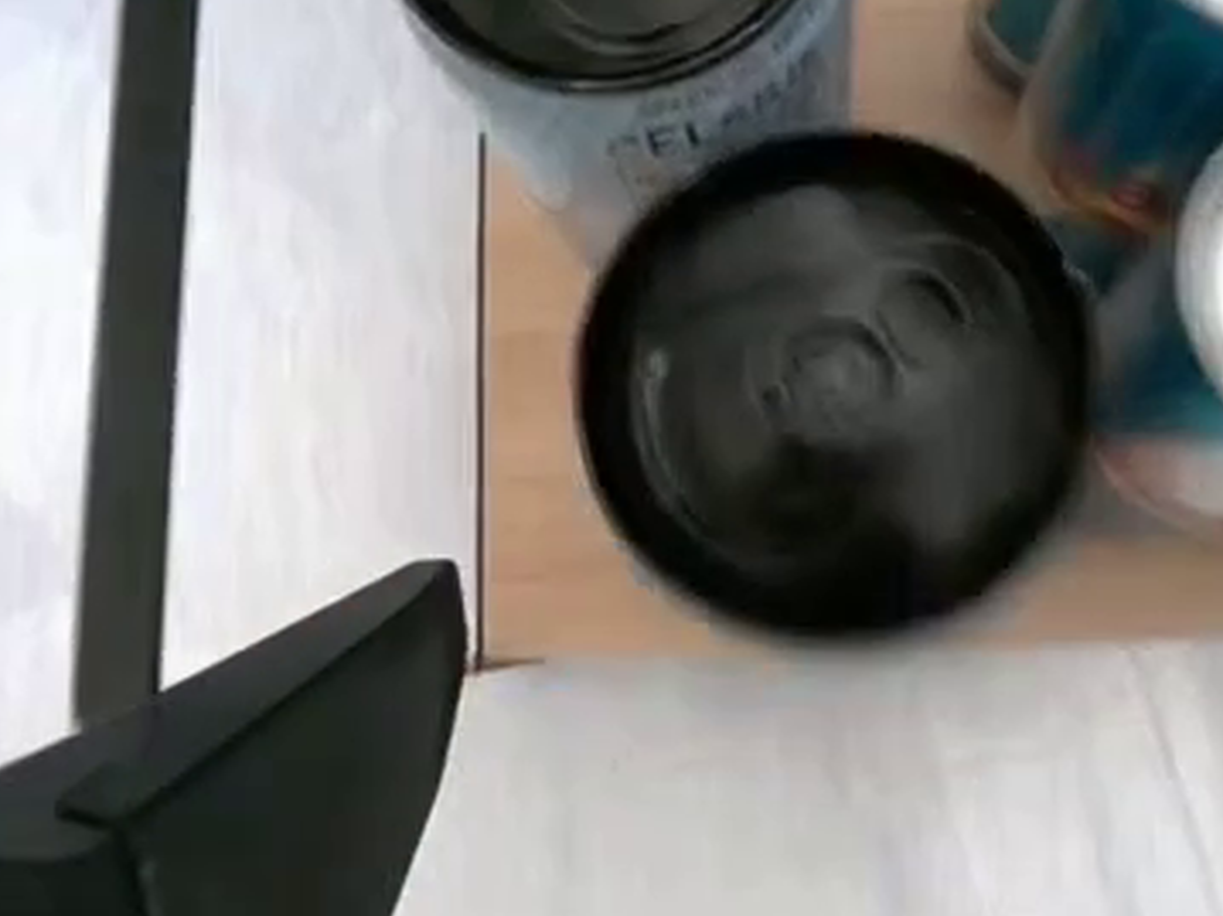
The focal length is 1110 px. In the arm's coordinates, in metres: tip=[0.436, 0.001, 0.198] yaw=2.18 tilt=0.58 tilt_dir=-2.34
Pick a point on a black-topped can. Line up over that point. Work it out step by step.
Black-topped can: at (849, 379)
Where the gripper would land: (869, 633)
Gap right in the image ≈ -0.001 m
Gap up in the image ≈ 0.026 m
Image right, in the arm's axes = (cos(yaw), sin(yaw)) = (cos(2.18), sin(2.18)) = (-0.572, 0.820)
Image up, in the arm's axes = (-sin(yaw), cos(yaw)) = (-0.820, -0.572)
Move = gap right × image right + gap up × image up = -0.001 × (-0.572, 0.820) + 0.026 × (-0.820, -0.572) = (-0.021, -0.016) m
New position = tip + move = (0.436, 0.001) + (-0.021, -0.016) = (0.415, -0.015) m
Distance to move = √((-0.021)² + (-0.016)²) = 0.026 m
Lined up already (within 0.02 m)? 0.026 ≥ 0.02, so no
